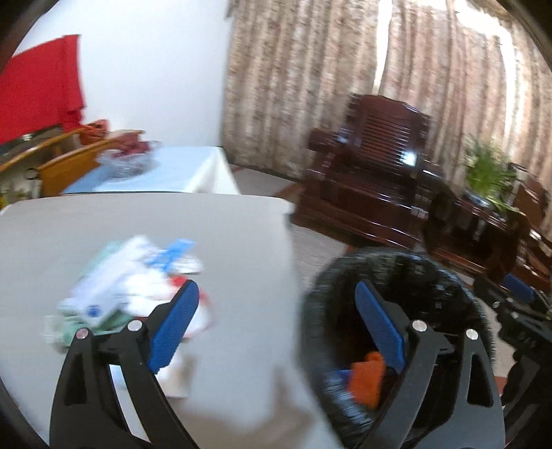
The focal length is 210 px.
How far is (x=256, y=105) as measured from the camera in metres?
2.040

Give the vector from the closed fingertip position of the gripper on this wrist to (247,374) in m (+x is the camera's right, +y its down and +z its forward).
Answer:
(-0.031, 0.122, 0.054)

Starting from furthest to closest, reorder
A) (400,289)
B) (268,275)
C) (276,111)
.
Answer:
(276,111) → (400,289) → (268,275)

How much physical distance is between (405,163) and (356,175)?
461mm

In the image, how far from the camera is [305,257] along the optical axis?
115.4 cm

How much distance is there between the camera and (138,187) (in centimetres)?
53.8

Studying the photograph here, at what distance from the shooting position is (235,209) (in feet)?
1.580

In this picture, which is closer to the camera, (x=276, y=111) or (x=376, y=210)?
(x=376, y=210)

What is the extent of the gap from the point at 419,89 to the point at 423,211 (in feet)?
3.798

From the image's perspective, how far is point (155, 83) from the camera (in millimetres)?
1411

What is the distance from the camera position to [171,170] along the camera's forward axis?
675mm

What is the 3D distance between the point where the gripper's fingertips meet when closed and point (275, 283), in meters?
0.182

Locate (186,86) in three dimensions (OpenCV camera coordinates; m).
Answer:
(-0.966, -1.482, 1.730)

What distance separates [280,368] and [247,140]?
7.916 ft

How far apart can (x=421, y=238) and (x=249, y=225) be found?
1.618 meters

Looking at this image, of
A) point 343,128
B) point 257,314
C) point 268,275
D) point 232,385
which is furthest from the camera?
point 343,128

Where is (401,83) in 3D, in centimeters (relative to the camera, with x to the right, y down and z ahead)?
(104.4, -121.2, 125.8)

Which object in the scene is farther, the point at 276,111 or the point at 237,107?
the point at 237,107

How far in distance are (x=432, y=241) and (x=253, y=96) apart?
220.2 centimetres

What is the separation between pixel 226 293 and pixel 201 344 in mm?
86

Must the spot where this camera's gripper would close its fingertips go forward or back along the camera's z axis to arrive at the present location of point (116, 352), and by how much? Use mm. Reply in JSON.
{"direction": "back", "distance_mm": 82}

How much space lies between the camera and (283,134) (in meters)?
2.073

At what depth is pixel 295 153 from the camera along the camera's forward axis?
82.33 inches

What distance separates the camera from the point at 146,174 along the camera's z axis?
0.627 meters

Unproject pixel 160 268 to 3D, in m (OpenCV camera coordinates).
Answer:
(-0.148, 0.052, 0.235)

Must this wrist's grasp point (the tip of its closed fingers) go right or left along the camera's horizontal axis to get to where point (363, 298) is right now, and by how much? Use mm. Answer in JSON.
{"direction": "right", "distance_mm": 46}
